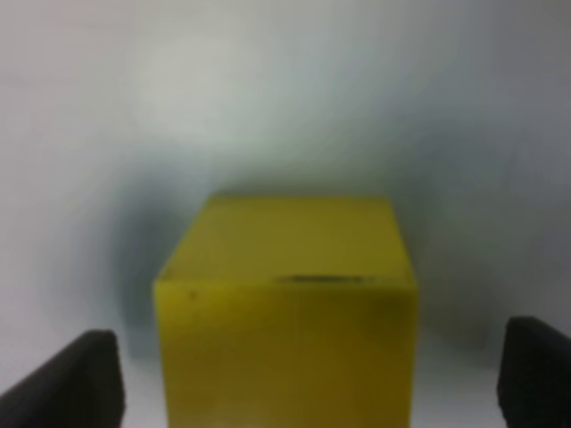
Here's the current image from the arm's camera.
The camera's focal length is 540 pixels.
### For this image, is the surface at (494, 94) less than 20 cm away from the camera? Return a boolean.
True

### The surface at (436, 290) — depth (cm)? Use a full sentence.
By my estimate, the surface at (436, 290) is 12.1 cm from the camera.

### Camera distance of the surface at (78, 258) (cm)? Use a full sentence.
By my estimate, the surface at (78, 258) is 12.2 cm from the camera.

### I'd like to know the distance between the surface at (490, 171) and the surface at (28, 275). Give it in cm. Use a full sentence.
In the real scene, the surface at (490, 171) and the surface at (28, 275) are separated by 10.3 cm, point to point.

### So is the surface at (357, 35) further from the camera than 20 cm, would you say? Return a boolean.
False

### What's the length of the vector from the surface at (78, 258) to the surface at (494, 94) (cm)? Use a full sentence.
Taking depth into account, the surface at (78, 258) and the surface at (494, 94) are 9.4 cm apart.

